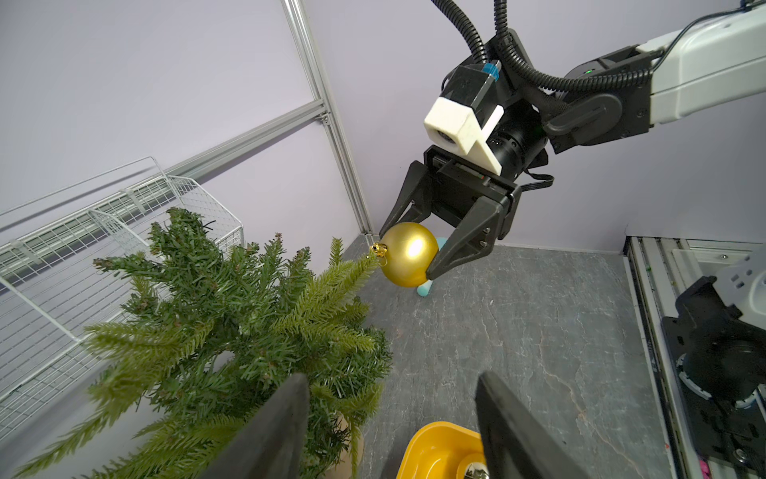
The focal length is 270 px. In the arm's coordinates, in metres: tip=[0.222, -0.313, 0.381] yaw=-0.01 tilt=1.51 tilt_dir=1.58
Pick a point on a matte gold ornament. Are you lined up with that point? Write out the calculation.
Matte gold ornament: at (407, 254)
Where the gripper would land, going straight down: below the picture
Error right in the picture ≈ 0.008 m
Error up in the picture ≈ 0.133 m
Picture right, in the arm's axes = (cos(yaw), sin(yaw)) = (cos(-0.01), sin(-0.01)) = (1.000, -0.010)
Picture up, in the arm's axes = (-sin(yaw), cos(yaw)) = (0.010, 1.000)
Move = error right × picture right + error up × picture up = 0.008 × (1.000, -0.010) + 0.133 × (0.010, 1.000) = (0.009, 0.133) m
Target = tip + move = (0.222, -0.313) + (0.009, 0.133) = (0.231, -0.180) m
Length of the move = √(0.009² + 0.133²) = 0.133 m
Lined up (within 0.02 m)? 0.133 ≥ 0.02, so no
